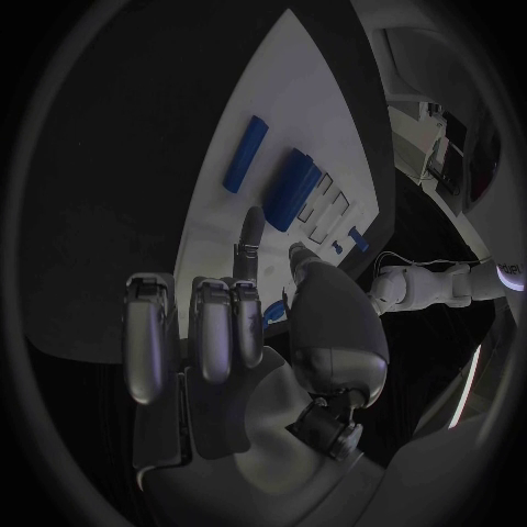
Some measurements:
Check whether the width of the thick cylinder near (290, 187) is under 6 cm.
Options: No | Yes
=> Yes
